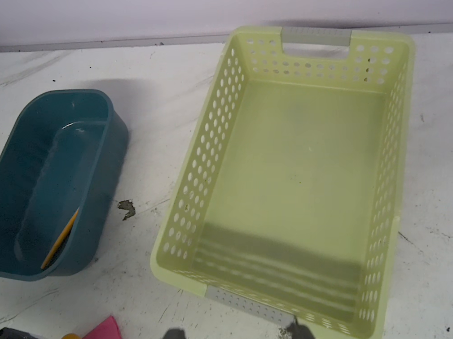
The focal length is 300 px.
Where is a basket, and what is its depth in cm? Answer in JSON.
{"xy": [281, 225], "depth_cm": 35.8}
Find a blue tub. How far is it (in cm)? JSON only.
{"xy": [57, 169], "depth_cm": 47.2}
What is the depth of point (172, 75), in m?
0.49
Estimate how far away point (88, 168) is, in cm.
45.9
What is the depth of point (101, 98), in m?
0.42
